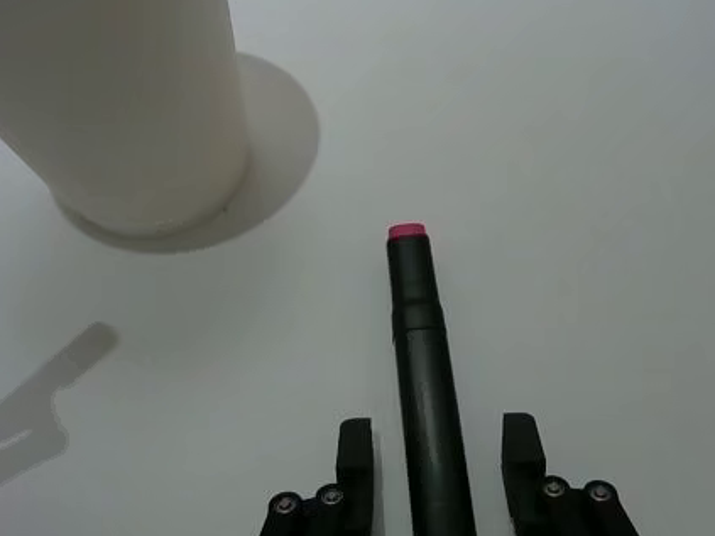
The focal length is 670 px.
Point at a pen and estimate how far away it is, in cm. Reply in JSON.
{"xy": [426, 350], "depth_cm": 18.4}
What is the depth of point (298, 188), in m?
0.228
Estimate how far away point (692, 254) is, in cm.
22.4
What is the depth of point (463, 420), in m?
0.193
